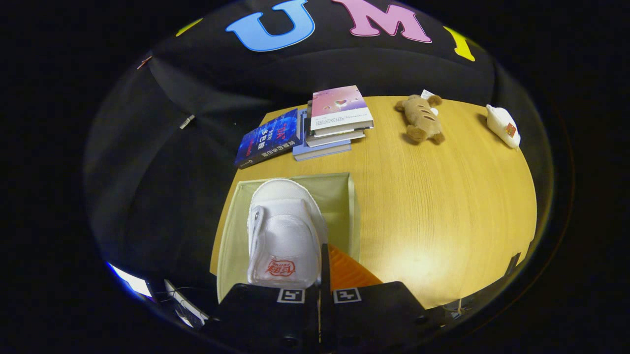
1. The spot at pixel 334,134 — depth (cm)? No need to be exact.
39 centimetres
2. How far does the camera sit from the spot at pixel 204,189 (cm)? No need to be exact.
68 centimetres
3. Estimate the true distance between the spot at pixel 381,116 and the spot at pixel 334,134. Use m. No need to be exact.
0.22 metres
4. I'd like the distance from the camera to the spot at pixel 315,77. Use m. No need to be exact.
0.52 metres
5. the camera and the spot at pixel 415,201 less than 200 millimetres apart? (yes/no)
no
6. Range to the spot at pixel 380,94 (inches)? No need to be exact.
22 inches
